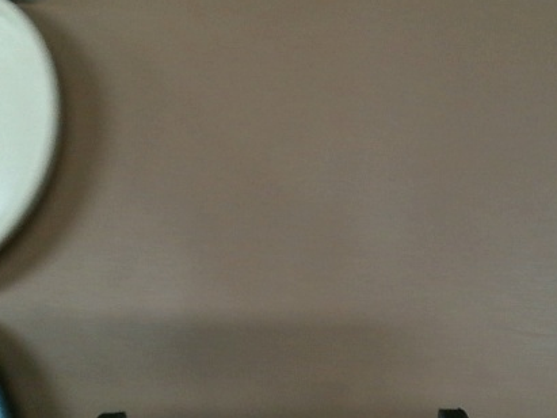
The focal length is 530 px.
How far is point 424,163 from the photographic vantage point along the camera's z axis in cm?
27.6

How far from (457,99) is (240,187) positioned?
12.9cm

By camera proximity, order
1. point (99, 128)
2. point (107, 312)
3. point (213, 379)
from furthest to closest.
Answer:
point (99, 128), point (107, 312), point (213, 379)

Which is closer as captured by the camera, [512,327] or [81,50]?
[512,327]

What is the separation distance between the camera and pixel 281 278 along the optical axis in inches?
11.04

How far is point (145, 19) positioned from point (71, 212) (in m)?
0.128

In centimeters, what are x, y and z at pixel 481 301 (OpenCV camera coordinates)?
(10.1, 4.6, 25.3)

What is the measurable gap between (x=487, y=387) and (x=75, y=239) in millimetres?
240

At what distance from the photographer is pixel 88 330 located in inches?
11.78

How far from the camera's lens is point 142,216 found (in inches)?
12.12

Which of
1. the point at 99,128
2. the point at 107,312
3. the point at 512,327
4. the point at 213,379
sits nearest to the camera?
the point at 512,327

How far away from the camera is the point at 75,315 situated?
0.303 m

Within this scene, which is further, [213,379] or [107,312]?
[107,312]

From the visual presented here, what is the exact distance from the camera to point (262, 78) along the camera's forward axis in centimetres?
31.0

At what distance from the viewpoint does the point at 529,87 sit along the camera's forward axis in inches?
10.70

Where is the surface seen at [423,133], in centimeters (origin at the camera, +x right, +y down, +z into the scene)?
(7.8, -4.1, 28.0)

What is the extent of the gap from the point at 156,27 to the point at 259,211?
138 mm

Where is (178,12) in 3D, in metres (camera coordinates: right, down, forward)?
(-0.062, -0.121, 0.334)

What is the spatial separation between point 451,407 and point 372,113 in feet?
0.522

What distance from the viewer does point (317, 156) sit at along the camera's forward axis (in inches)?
11.47

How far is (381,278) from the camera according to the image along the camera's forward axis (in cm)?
26.8

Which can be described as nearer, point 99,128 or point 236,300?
point 236,300

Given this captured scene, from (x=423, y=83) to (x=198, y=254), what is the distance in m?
0.156
